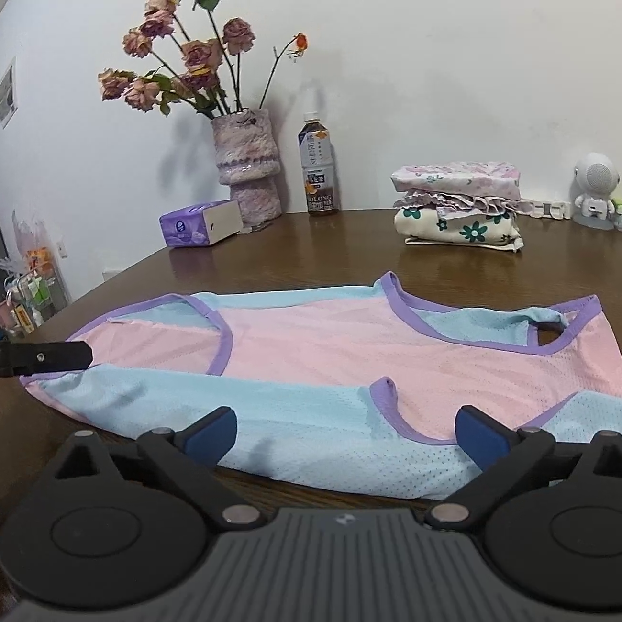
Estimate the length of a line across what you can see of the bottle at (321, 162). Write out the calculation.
Actual size: about 6.2 cm
Edges: (301, 165), (333, 161)
Size in the image = sqrt((333 - 301)^2 + (165 - 161)^2) = 32 px
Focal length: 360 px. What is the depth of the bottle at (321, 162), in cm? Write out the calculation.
Distance from the camera = focal length * actual size / size in the image = 360 * 6.2 / 32 = 69.8 cm
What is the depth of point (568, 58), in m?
0.421
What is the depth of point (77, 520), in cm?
4.3
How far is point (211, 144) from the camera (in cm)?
77.4
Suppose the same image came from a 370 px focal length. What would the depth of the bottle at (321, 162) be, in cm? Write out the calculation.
Distance from the camera = focal length * actual size / size in the image = 370 * 6.2 / 32 = 71.7 cm
